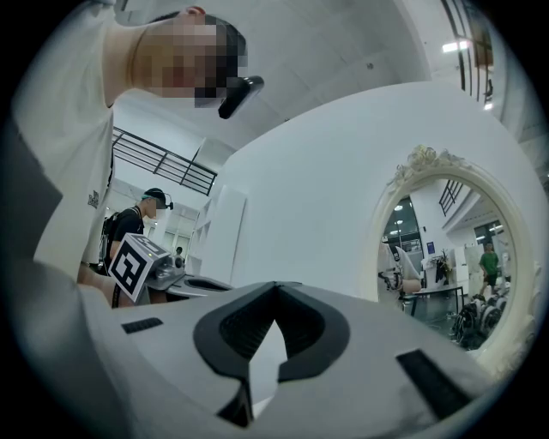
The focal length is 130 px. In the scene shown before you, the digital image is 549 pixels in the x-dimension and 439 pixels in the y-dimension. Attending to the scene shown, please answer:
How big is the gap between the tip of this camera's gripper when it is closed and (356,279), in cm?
40.6

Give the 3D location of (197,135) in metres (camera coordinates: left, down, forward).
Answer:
(2.640, -2.810, 3.616)

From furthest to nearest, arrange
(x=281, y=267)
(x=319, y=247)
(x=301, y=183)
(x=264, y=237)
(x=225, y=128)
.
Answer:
(x=225, y=128), (x=264, y=237), (x=301, y=183), (x=281, y=267), (x=319, y=247)

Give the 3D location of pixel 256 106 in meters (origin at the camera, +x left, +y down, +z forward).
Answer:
(0.590, -3.446, 3.306)

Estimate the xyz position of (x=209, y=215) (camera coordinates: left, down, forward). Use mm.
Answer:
(585, -13, 1093)

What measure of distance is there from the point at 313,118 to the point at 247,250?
1.121 m

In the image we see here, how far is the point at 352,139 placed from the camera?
1.734 feet

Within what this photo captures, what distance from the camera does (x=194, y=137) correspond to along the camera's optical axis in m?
3.498

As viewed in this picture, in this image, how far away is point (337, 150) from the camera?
0.586m

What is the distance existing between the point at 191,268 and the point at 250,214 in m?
1.002

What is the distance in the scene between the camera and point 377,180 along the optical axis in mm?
402

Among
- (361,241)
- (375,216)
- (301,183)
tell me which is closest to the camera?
(375,216)

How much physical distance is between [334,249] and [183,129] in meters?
5.197

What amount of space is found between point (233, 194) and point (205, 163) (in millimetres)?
3561

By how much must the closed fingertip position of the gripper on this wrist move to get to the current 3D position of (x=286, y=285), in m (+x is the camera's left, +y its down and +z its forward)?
(-0.017, 0.004, -0.005)

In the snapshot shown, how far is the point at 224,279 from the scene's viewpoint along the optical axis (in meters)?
0.923

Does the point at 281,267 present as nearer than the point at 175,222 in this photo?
Yes

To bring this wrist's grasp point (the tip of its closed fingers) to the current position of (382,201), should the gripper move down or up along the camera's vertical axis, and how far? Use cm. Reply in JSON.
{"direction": "up", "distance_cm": 10.1}

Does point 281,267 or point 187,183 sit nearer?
point 281,267

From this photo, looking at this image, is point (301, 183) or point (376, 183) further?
point (301, 183)

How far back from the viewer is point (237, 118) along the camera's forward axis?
3.510 metres

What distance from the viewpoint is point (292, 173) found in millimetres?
805

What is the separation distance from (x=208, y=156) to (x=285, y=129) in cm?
376.7

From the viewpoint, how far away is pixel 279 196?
836mm

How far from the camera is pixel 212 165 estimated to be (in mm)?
3878

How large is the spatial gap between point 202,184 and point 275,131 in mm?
3039

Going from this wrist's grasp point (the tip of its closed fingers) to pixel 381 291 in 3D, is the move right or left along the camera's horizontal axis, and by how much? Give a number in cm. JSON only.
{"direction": "right", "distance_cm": 31.7}
